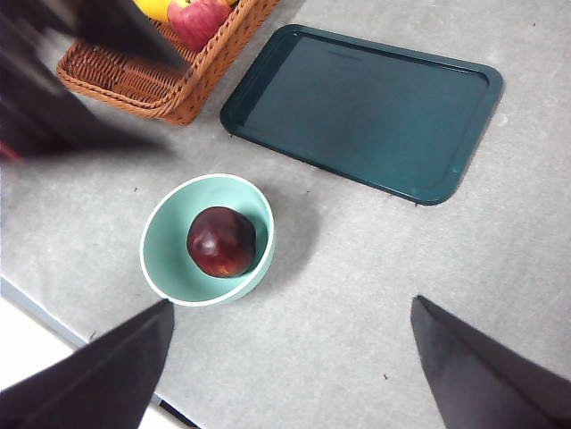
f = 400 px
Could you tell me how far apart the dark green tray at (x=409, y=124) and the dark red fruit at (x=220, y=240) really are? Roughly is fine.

22 centimeters

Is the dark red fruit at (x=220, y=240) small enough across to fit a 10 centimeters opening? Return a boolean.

True

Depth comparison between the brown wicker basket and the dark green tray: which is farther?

The brown wicker basket

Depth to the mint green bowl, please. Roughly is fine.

37 centimeters

